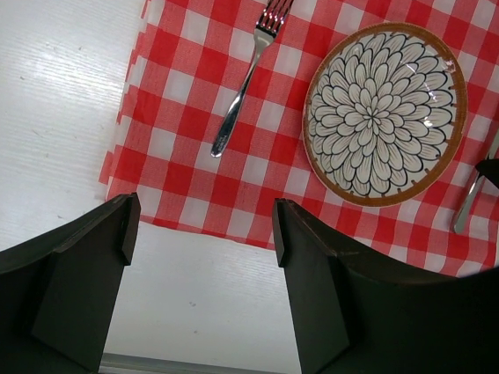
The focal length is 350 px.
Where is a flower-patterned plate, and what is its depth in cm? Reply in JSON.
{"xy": [386, 101], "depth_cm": 41.0}
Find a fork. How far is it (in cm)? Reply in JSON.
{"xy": [271, 21], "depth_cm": 37.0}
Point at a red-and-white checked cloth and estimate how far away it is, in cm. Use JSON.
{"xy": [191, 56], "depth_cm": 36.1}
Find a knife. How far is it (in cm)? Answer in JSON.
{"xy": [476, 179], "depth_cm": 45.9}
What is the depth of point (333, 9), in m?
0.380
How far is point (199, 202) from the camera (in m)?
0.391
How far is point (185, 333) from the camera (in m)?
0.436
